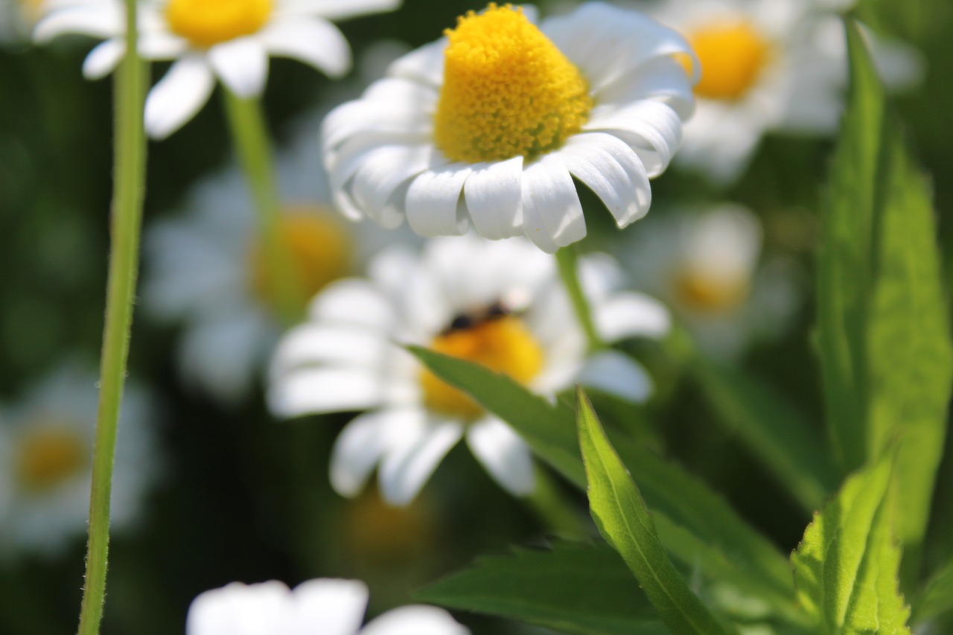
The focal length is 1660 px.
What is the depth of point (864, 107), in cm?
22.1
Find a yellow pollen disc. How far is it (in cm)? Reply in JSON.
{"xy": [484, 352], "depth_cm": 27.6}
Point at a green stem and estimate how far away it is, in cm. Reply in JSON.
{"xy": [265, 200], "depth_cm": 29.8}
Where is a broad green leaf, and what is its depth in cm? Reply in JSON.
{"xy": [656, 479], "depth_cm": 21.0}
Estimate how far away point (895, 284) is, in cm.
22.0
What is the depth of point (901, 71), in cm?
31.2
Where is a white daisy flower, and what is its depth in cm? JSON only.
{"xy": [460, 324], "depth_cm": 28.1}
